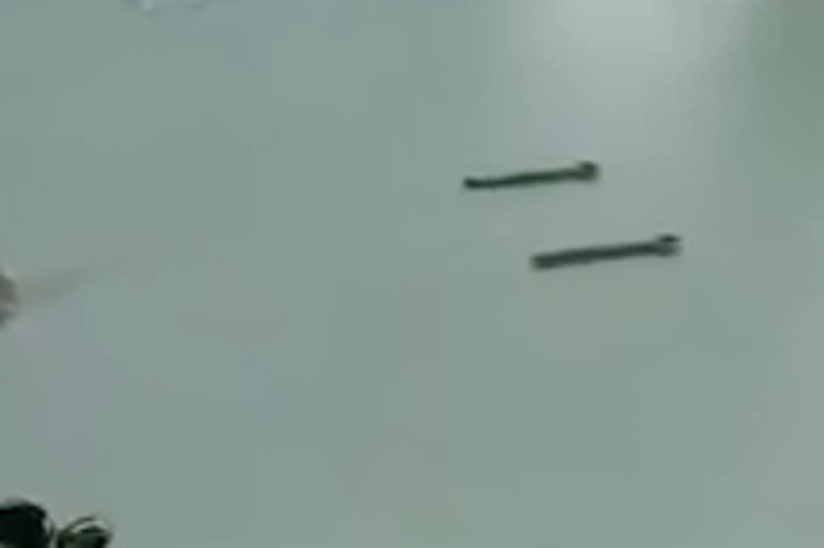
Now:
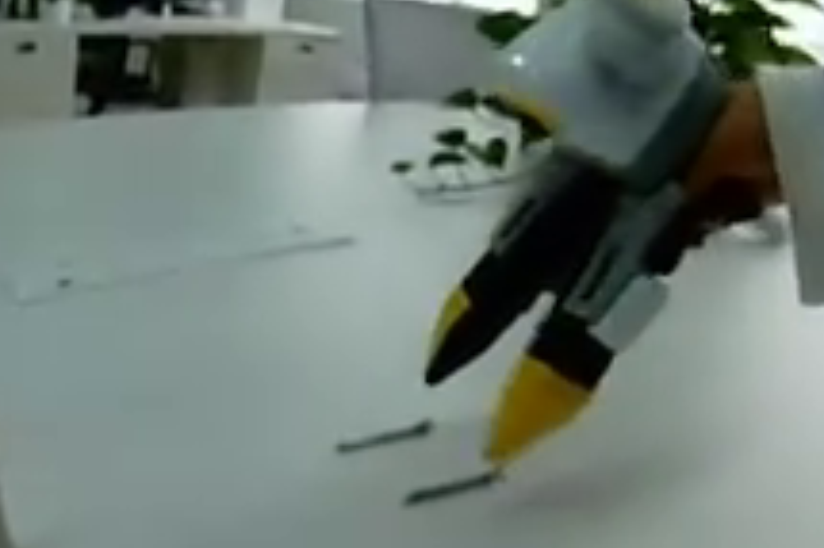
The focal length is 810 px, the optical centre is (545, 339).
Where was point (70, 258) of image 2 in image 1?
out of view
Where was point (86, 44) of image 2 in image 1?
out of view
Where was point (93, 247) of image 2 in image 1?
out of view
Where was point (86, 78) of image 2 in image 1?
out of view
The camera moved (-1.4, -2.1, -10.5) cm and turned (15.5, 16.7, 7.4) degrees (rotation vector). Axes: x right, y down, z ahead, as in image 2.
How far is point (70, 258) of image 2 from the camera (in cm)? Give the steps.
Match in image 1: out of view, so can't triangulate
Depth by eye ≈ 52.5 cm
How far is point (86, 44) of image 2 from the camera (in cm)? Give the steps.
Match in image 1: out of view, so can't triangulate
Depth by eye ≈ 334.7 cm
